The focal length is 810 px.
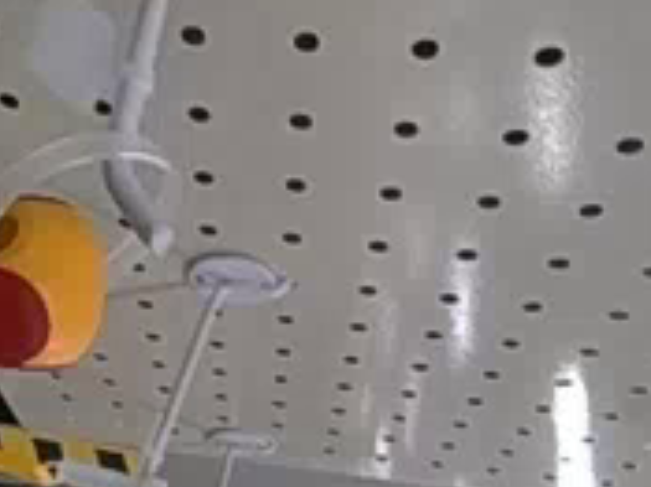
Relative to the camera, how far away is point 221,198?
0.872ft

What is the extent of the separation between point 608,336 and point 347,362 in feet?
0.332

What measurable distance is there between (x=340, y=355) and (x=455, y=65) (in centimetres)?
16.8

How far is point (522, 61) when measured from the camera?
21.3 cm

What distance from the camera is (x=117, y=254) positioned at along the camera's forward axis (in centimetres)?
29.9

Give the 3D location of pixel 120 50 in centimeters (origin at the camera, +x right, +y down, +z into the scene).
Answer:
(-5.5, -5.2, 21.3)

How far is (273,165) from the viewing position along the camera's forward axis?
0.250m

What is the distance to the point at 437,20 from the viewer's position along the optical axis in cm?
20.4

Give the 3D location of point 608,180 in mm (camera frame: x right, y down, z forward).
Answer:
(77, -17, 248)

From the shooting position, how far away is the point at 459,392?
1.221 feet

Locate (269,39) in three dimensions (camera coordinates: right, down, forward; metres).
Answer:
(-0.015, -0.052, 0.209)

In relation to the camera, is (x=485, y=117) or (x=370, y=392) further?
(x=370, y=392)

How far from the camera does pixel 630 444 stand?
1.327ft

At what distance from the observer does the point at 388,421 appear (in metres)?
0.409

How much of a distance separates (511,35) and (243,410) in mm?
263

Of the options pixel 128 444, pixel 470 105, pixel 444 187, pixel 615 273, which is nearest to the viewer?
pixel 470 105

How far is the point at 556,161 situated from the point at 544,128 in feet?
0.048

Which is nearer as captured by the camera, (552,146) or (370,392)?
(552,146)

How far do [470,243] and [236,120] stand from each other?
0.091 m

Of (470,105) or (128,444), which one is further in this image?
(128,444)

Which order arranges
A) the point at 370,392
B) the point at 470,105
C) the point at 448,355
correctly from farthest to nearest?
the point at 370,392
the point at 448,355
the point at 470,105

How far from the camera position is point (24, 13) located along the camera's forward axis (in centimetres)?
20.4

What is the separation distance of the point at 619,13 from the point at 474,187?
6.8 cm
